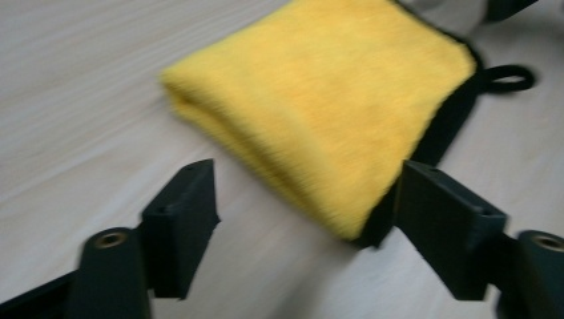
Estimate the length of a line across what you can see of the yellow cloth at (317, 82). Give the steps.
True size ≈ 13.9 cm
Edges: (242, 30), (412, 149)
Size in pixels = √((412 - 242)² + (149 - 30)²) = 208 px
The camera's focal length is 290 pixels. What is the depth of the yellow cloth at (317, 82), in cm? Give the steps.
Distance from the camera = focal length × true size / size in pixels = 290 × 13.9 / 208 = 19.4 cm
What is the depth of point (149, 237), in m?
0.068
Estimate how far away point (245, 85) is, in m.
0.176
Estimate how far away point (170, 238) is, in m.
0.068
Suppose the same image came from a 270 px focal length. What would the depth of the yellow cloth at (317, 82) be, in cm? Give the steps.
Distance from the camera = focal length × true size / size in pixels = 270 × 13.9 / 208 = 18.0 cm
